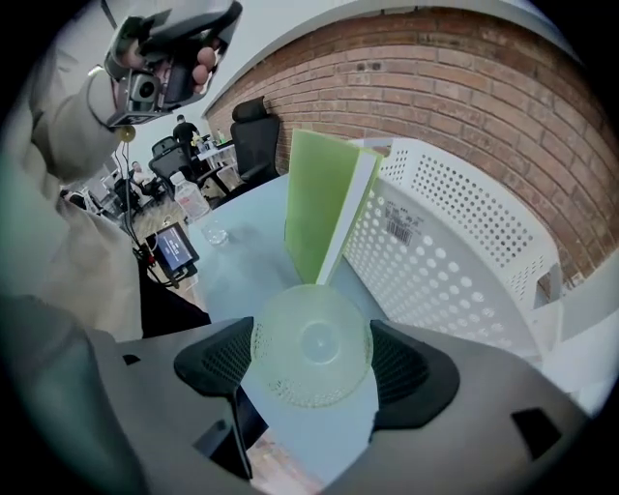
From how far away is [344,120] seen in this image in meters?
0.542

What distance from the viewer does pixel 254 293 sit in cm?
30.7

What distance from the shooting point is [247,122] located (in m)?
0.850

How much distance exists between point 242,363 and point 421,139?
0.712m

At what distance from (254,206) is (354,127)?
571 mm

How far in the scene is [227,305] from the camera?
0.290m

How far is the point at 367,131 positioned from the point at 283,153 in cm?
75.4

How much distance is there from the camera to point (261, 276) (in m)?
0.331

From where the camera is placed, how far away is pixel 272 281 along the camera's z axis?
0.323m

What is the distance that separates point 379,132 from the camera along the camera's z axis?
1.564ft

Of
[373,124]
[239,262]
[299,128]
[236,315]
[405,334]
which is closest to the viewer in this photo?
[405,334]

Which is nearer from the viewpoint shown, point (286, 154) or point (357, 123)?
point (357, 123)

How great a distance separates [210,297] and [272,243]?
211 mm

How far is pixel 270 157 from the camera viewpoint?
1.001m

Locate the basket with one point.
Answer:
(455,242)

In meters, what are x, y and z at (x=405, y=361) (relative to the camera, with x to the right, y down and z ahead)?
(0.041, 0.049, 0.047)

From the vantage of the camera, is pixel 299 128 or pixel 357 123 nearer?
pixel 357 123

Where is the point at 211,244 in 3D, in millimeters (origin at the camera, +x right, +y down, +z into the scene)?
(-301, -12, 391)
